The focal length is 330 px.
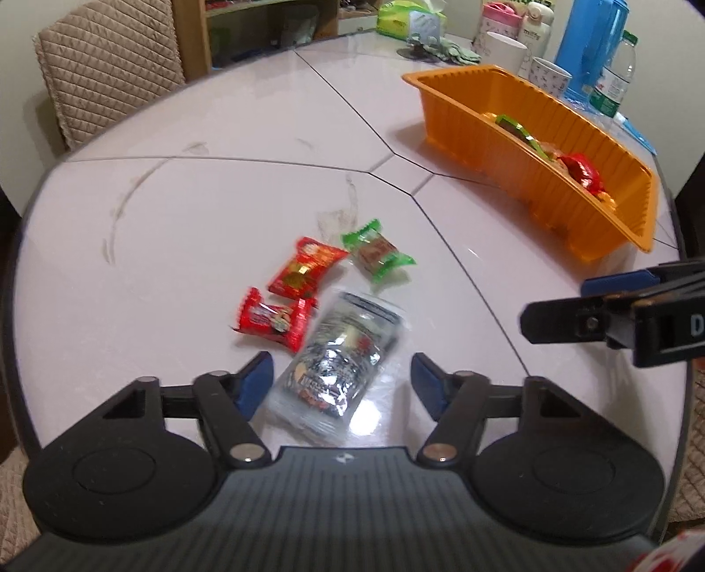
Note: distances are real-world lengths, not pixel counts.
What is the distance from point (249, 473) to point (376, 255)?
169 millimetres

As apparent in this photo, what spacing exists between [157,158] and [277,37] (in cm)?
128.5

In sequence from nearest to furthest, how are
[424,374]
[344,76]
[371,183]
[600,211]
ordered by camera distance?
[424,374] → [600,211] → [371,183] → [344,76]

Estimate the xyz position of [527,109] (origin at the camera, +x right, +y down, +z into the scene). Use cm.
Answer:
(24.5, -22.6, 34.7)

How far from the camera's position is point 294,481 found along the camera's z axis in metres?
0.052

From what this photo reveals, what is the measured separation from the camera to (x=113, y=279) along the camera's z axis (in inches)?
8.00

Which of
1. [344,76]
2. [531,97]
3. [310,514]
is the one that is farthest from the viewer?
[344,76]

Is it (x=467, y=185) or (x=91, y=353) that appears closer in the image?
(x=91, y=353)

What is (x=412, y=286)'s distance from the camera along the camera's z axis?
0.217 meters

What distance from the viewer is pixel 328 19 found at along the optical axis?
3.293ft

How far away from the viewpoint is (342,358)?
16.0cm

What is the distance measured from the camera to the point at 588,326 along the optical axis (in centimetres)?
10.1

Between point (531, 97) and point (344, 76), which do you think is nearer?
point (531, 97)

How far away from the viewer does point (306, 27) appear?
103.9 centimetres

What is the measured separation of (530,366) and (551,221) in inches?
5.65

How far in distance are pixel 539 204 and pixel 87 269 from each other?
0.390 meters

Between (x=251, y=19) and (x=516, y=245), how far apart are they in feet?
4.859

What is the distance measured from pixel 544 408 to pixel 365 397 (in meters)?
0.110

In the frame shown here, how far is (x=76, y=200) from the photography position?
0.251 meters

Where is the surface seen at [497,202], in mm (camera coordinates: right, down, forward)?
(142, -71, 276)

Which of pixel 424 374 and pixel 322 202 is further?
pixel 322 202

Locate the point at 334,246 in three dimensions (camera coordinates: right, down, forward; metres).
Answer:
(-0.007, -0.023, 0.232)

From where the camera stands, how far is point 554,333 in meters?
0.119
